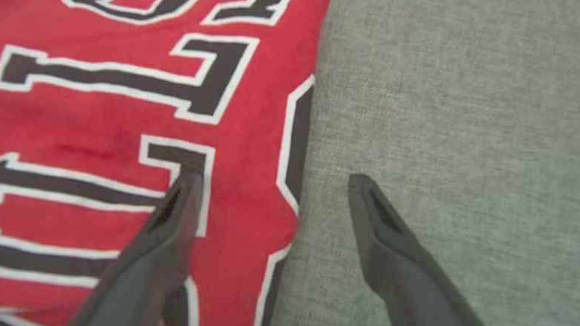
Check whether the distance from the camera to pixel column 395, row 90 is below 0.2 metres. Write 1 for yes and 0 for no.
1
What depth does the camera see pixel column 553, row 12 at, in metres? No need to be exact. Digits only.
0.13
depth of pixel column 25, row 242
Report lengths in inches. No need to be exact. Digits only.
3
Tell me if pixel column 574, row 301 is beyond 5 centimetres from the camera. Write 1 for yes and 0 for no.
1
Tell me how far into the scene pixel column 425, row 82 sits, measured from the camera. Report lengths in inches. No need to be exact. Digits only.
5
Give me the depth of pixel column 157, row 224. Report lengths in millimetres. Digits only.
83
